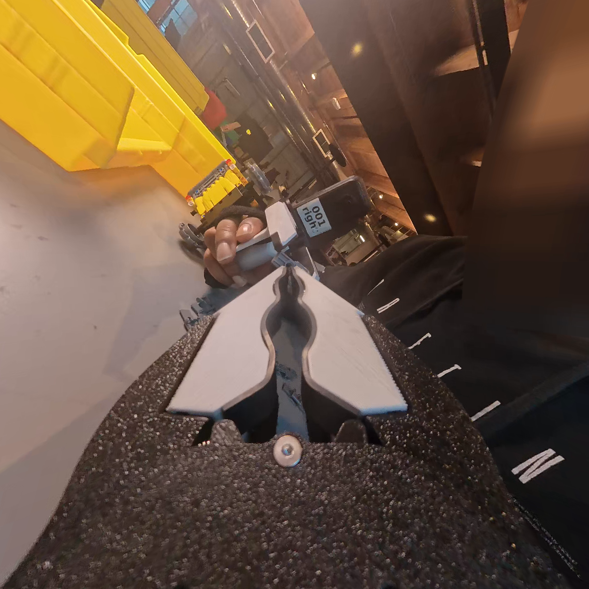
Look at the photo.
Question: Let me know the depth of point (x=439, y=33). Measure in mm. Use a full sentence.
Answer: In camera coordinates, point (x=439, y=33) has a depth of 2716 mm.

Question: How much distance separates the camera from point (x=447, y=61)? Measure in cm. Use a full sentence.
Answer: Point (x=447, y=61) has a depth from the camera of 281.4 cm.

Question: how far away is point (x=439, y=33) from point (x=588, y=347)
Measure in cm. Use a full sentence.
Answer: From point (x=588, y=347) to point (x=439, y=33) it is 405.6 cm.

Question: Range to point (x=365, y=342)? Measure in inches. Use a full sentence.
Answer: In this image, the depth of point (x=365, y=342) is roughly 3.3 in.

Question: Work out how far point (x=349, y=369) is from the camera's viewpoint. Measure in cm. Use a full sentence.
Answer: In camera coordinates, point (x=349, y=369) has a depth of 7.5 cm.

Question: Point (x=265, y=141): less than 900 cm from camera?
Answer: Yep.

